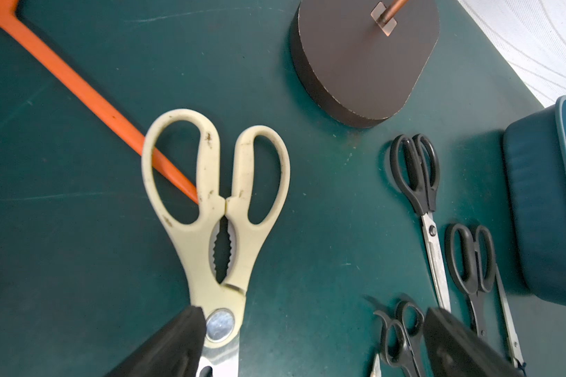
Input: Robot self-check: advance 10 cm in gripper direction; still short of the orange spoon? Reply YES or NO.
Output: NO.
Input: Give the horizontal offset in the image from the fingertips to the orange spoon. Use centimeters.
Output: Left 10.6 cm.
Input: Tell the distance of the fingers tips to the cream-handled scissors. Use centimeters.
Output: 5.8 cm.
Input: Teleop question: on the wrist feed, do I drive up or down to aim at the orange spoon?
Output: Up.
